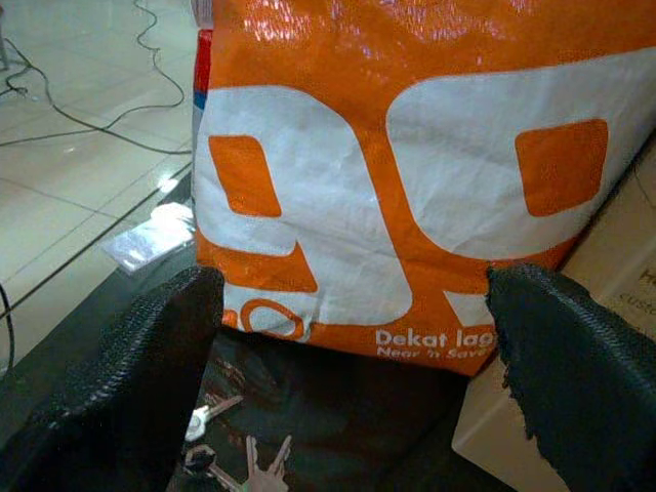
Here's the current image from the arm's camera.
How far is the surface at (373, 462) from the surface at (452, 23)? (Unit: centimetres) 31.6
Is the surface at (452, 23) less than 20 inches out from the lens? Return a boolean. True
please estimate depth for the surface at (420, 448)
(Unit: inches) 13.8
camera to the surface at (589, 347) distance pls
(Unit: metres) 0.068
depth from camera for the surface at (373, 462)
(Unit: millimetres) 332
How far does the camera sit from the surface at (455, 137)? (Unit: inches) 9.3
